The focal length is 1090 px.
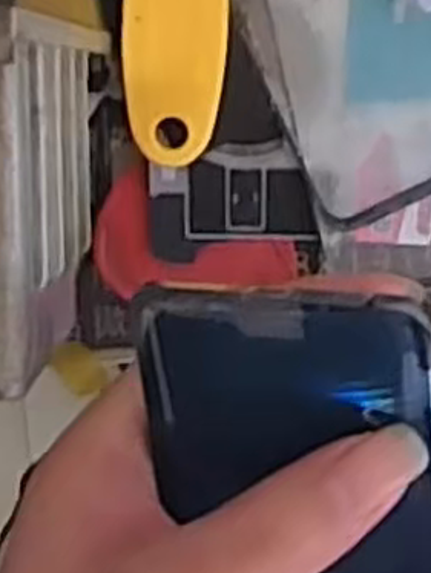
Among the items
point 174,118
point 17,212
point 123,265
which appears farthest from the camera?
point 123,265

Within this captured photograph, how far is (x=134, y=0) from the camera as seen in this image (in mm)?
324

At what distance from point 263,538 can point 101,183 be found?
7.11 inches

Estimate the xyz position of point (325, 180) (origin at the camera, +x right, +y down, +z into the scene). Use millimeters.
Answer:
(36, -35, 350)

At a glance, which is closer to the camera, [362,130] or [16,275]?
[16,275]

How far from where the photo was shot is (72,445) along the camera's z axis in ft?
0.85

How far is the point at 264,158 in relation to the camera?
0.35 m

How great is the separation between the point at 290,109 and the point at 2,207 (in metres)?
0.13

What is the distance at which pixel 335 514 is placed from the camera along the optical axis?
0.22 meters

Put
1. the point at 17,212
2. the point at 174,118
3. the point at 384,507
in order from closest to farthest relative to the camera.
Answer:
1. the point at 384,507
2. the point at 17,212
3. the point at 174,118

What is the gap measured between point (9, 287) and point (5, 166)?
0.088 ft

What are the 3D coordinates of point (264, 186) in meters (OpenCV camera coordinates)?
(0.016, -0.033, 0.357)

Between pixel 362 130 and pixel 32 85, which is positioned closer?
pixel 32 85

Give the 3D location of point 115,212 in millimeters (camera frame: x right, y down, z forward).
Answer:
(-33, -25, 366)

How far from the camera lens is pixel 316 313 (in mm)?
221

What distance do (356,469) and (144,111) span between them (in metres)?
0.15

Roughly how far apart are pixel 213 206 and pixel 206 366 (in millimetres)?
128

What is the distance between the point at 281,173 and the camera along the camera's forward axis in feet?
1.17

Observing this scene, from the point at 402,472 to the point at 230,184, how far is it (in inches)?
6.29

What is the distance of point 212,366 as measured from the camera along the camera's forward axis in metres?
0.24

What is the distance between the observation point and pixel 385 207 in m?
0.35

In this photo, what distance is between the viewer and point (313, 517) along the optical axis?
8.49 inches

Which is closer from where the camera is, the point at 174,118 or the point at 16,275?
the point at 16,275
